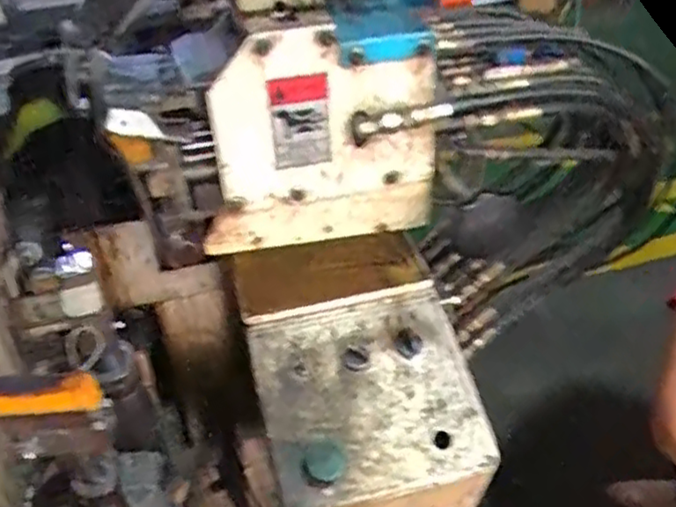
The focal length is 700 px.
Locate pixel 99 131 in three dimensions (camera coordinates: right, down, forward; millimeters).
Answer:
(-249, -127, 728)

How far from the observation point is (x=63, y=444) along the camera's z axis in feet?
1.819

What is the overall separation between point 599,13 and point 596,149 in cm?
15.0

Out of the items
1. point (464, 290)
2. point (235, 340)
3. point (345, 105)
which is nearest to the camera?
point (345, 105)

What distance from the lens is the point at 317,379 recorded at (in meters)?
0.767

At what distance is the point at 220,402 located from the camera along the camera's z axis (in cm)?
121.9

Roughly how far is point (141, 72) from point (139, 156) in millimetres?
109

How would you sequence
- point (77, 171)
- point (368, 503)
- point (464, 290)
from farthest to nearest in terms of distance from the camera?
point (464, 290)
point (77, 171)
point (368, 503)

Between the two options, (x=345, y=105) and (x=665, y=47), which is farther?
(x=665, y=47)

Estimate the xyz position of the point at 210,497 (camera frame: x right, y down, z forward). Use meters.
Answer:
(-0.220, 0.423, 1.212)

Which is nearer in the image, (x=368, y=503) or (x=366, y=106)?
(x=366, y=106)

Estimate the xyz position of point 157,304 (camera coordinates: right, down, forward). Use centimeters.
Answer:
(-25.7, 7.3, 99.4)

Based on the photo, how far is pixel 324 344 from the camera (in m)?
0.806

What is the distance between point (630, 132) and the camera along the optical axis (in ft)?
2.578

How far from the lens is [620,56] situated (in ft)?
2.423

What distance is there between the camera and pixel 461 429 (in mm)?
756

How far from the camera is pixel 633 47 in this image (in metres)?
0.735

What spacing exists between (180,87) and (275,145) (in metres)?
0.095

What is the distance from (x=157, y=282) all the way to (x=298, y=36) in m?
0.491

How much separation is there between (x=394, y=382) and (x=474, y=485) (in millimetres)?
142

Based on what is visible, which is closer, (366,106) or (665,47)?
(366,106)

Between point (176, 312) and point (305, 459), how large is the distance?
0.391 metres

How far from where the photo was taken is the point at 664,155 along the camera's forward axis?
810mm
